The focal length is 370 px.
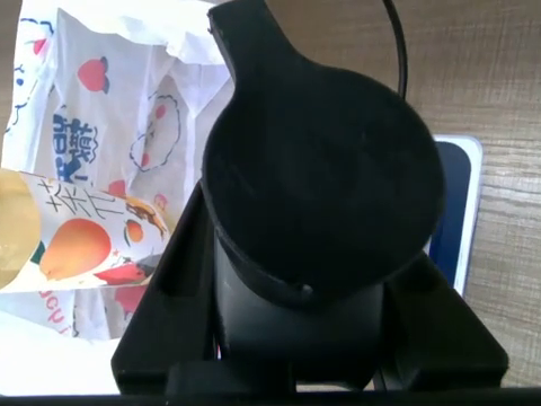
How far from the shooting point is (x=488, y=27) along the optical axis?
23.1 cm

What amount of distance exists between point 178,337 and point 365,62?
23.9cm

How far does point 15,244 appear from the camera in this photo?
18.0 cm

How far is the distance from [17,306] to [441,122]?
35.0cm

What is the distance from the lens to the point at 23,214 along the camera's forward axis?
184mm

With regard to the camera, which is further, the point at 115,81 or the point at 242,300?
the point at 115,81

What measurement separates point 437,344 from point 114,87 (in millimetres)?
325

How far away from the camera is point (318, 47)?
11.01 inches

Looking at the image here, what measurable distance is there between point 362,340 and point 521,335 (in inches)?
6.53

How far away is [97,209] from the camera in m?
0.232

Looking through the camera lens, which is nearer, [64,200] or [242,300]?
[242,300]

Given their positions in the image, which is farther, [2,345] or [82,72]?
[82,72]

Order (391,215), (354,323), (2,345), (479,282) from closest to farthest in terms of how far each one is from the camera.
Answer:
(391,215), (354,323), (479,282), (2,345)

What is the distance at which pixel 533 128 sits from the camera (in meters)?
0.209

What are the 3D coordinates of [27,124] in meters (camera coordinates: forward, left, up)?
(0.280, 0.194, 0.063)

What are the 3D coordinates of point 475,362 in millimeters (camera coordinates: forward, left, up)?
(72, -39, -30)

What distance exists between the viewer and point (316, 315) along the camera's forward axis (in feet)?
0.237

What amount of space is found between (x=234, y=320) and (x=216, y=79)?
0.871 ft

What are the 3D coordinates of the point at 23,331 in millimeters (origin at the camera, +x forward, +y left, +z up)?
(268, 189, -98)

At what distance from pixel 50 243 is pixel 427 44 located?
0.262 meters

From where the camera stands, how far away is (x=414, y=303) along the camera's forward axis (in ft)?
0.271

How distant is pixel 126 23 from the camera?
260 millimetres

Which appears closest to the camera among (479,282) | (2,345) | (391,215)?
(391,215)
